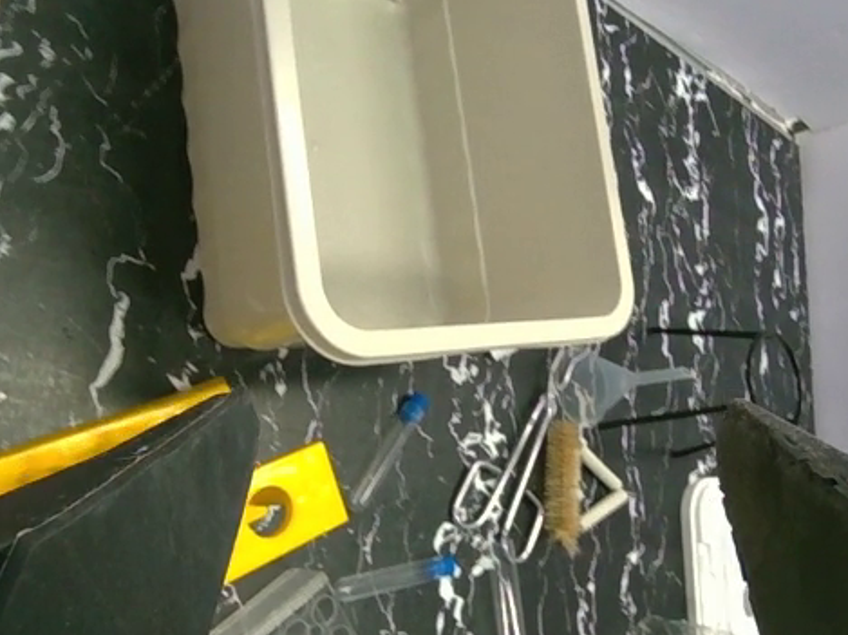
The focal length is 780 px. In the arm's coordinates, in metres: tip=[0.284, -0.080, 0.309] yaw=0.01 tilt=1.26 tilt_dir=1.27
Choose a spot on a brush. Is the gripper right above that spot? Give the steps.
Brush: at (561, 465)
Going straight down, the gripper lands at: (40, 467)
Offset right in the picture ≈ 0.336 m
Offset up in the picture ≈ 0.015 m
Picture right, in the arm's axes = (cos(yaw), sin(yaw)) = (cos(0.01), sin(0.01)) = (1.000, 0.010)
Picture up, in the arm's axes = (-sin(yaw), cos(yaw)) = (-0.010, 1.000)
Move = offset right × picture right + offset up × picture up = 0.336 × (1.000, 0.010) + 0.015 × (-0.010, 1.000) = (0.336, 0.018) m
Goal = tip + move = (0.284, -0.080) + (0.336, 0.018) = (0.620, -0.062) m
Length of the move = √(0.336² + 0.018²) = 0.336 m
Lined up (within 0.02 m)? 0.336 ≥ 0.02, so no
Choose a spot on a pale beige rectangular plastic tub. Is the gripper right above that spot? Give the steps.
Pale beige rectangular plastic tub: at (407, 185)
Going straight down, the gripper lands at: (40, 467)
Offset right in the picture ≈ 0.199 m
Offset up in the picture ≈ 0.196 m
Picture right, in the arm's axes = (cos(yaw), sin(yaw)) = (cos(0.01), sin(0.01)) = (1.000, 0.010)
Picture up, in the arm's axes = (-sin(yaw), cos(yaw)) = (-0.010, 1.000)
Move = offset right × picture right + offset up × picture up = 0.199 × (1.000, 0.010) + 0.196 × (-0.010, 1.000) = (0.197, 0.198) m
Goal = tip + move = (0.284, -0.080) + (0.197, 0.198) = (0.481, 0.118) m
Length of the move = √(0.197² + 0.198²) = 0.279 m
Lined up (within 0.02 m)? 0.279 ≥ 0.02, so no
